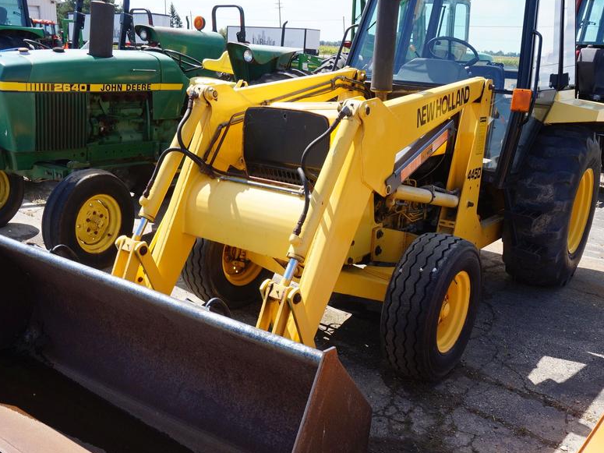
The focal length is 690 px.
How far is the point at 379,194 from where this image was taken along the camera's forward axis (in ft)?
11.6

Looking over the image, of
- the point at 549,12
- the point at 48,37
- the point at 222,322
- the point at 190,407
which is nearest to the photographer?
the point at 222,322

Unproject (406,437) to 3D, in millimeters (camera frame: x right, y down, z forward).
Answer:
(498, 1008, 3236)

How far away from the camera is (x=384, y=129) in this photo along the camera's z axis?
3.45 metres

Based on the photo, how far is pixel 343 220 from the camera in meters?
3.24

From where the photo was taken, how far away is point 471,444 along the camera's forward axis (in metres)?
3.22

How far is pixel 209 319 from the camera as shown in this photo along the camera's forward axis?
2.58 metres

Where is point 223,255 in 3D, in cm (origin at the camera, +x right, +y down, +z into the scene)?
(-50, 19, 440)

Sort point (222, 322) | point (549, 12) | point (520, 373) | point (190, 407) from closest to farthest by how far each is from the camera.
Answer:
point (222, 322) → point (190, 407) → point (520, 373) → point (549, 12)

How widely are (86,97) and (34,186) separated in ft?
8.39

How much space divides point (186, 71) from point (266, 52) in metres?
1.01

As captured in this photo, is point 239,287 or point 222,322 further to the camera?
point 239,287

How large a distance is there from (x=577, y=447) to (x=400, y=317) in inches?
41.1

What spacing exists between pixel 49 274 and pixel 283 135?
1444mm

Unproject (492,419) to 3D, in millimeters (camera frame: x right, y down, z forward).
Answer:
(968, 984, 3450)

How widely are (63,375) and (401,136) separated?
210 centimetres

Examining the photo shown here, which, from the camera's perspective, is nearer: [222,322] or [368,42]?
[222,322]

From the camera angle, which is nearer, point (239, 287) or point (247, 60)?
point (239, 287)

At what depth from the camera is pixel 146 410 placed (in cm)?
312

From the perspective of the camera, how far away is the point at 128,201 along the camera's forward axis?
5556 mm

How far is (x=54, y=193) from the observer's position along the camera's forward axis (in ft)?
16.8

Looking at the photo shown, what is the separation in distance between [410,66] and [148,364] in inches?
108

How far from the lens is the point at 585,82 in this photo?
30.3ft
